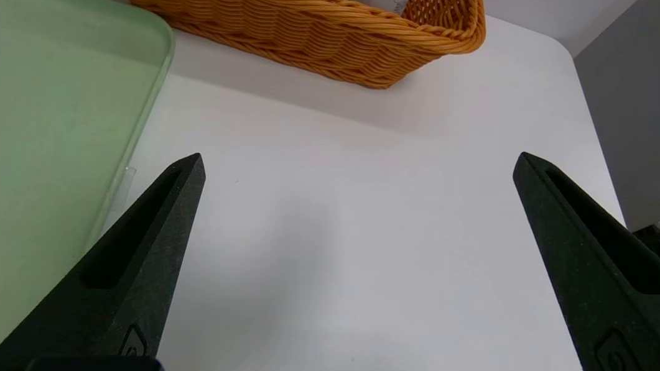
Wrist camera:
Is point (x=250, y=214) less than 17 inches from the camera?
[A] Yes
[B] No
A
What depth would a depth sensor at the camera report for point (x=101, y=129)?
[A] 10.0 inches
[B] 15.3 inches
A
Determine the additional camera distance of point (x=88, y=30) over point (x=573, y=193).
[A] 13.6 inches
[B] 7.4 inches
B
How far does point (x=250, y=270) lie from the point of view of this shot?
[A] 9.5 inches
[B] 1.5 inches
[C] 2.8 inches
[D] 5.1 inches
A
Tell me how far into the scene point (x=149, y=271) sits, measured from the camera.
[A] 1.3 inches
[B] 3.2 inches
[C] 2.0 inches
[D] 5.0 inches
B
